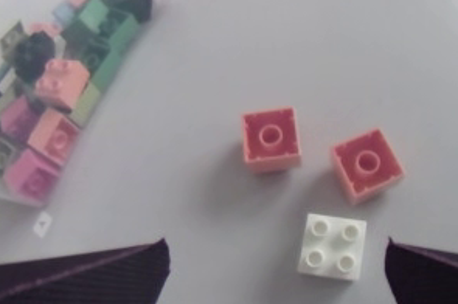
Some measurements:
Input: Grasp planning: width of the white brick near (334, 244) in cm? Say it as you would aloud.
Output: Three centimetres.
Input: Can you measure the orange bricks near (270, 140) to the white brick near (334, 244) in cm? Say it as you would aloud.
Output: Seven centimetres.
